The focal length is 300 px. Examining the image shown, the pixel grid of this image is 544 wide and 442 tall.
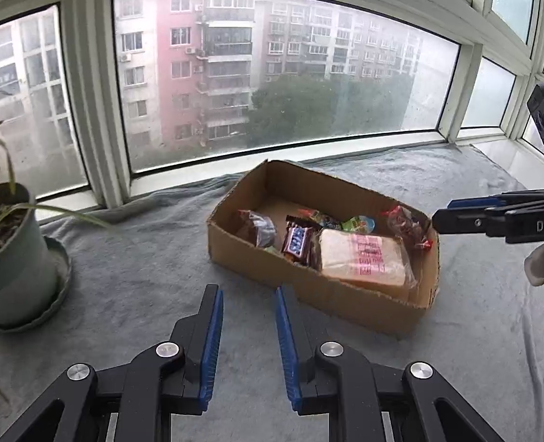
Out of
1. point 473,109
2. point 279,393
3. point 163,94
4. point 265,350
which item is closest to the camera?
point 279,393

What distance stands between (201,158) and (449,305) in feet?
1.44

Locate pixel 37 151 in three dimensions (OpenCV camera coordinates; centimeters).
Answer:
(-33.5, -10.0, 32.0)

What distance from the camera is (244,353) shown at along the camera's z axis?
0.880ft

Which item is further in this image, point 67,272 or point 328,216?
point 328,216

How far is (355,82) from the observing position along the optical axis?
53.3cm

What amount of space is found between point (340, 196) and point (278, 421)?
30.2cm

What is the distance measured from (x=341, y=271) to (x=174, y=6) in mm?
391

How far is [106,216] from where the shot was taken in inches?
14.63

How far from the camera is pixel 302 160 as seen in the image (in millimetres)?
539

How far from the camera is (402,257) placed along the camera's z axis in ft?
1.06

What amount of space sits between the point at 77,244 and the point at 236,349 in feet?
0.84

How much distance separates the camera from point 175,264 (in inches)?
13.40

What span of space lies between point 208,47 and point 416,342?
0.47 m

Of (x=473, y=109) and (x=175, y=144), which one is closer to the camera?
(x=175, y=144)

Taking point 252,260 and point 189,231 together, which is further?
point 189,231

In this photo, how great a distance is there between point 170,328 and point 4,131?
35.5 cm

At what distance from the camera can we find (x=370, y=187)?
0.52 m

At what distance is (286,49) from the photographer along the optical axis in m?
0.42

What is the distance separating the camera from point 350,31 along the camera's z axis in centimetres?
45.0

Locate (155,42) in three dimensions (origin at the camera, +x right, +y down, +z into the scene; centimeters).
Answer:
(-15.2, -24.1, 32.3)

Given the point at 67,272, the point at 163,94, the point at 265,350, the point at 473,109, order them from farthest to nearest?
the point at 473,109 → the point at 163,94 → the point at 67,272 → the point at 265,350

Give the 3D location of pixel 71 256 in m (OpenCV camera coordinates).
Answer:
(-0.260, 0.048, 0.322)
